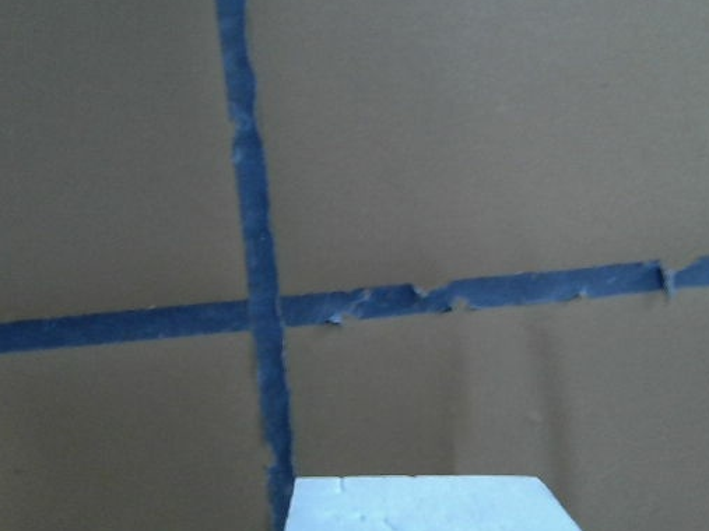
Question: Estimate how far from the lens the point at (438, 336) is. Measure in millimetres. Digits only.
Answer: 206

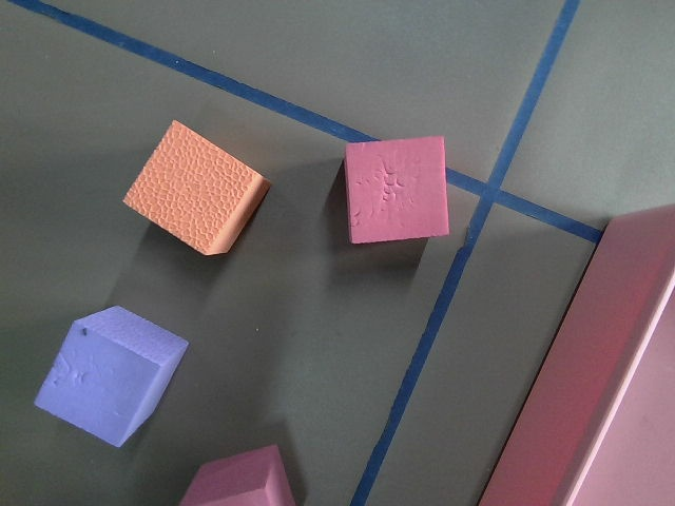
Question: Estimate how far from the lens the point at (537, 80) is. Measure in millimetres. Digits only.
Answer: 347

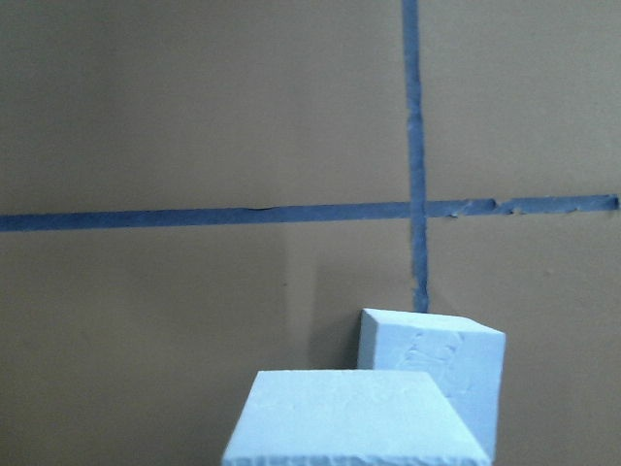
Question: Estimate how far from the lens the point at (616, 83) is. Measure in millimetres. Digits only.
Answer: 285

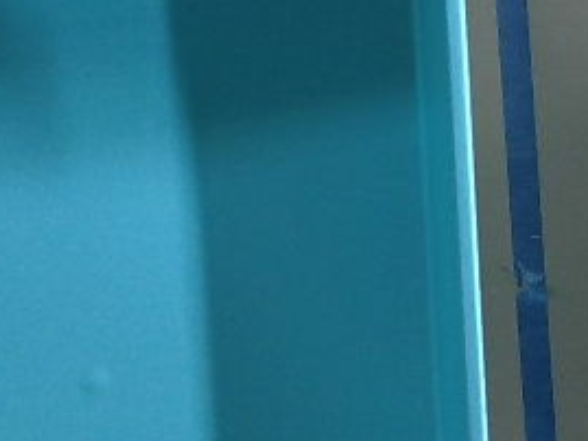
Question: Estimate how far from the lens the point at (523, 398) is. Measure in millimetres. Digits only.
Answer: 338

